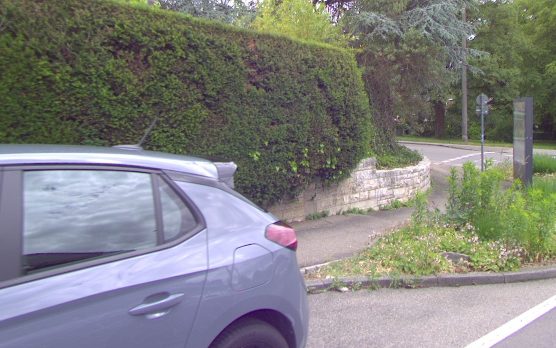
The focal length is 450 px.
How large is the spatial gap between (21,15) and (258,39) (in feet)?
9.62

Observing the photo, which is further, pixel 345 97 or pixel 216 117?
pixel 345 97

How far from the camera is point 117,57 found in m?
4.83

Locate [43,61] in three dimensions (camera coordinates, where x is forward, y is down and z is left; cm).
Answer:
(428, -106, 229)

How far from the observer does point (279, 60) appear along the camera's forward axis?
6.24m

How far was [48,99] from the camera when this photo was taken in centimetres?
436

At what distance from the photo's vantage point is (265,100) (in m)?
6.13

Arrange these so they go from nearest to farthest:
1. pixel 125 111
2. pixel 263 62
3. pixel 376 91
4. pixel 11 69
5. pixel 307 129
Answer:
1. pixel 11 69
2. pixel 125 111
3. pixel 263 62
4. pixel 307 129
5. pixel 376 91

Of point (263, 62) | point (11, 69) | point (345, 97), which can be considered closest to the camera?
point (11, 69)

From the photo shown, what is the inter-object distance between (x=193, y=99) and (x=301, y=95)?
1.82m

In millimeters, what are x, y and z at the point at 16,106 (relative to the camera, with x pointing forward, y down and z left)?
(4207, -619, 2493)

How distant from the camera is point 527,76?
34.2 metres

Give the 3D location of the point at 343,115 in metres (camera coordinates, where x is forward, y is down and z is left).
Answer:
(7.40, -0.94, -1.09)

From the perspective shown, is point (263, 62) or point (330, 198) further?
point (330, 198)

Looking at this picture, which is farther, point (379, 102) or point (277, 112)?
point (379, 102)

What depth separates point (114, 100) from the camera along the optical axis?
4821 millimetres

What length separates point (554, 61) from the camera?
31466 mm

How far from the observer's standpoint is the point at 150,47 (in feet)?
16.5

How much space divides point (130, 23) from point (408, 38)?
696 centimetres

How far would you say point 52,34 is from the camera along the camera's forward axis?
432 centimetres

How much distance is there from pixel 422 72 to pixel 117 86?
771 cm

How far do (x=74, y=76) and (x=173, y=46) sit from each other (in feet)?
3.96

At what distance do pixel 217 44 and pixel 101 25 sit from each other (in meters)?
1.47
